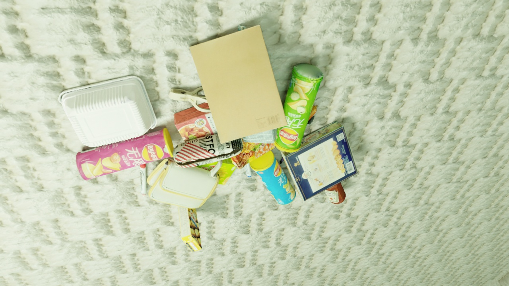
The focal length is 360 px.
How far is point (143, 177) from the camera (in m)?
0.947
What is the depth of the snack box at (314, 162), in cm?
102.7
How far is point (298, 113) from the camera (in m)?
0.837
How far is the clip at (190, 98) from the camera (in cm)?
79.6
